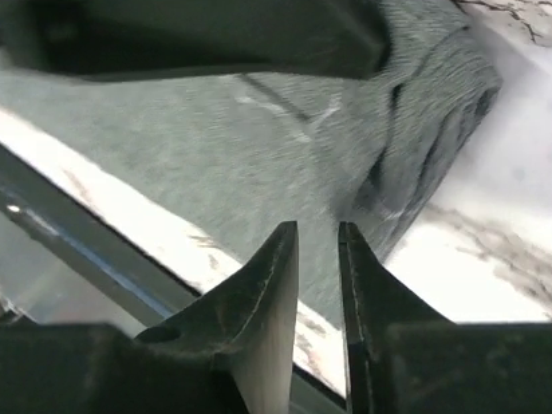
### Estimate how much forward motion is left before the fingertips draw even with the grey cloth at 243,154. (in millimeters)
approximately 50 millimeters

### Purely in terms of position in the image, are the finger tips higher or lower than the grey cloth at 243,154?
lower

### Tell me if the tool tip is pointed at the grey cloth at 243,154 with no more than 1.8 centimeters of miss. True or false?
false

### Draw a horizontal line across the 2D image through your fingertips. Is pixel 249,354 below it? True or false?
true

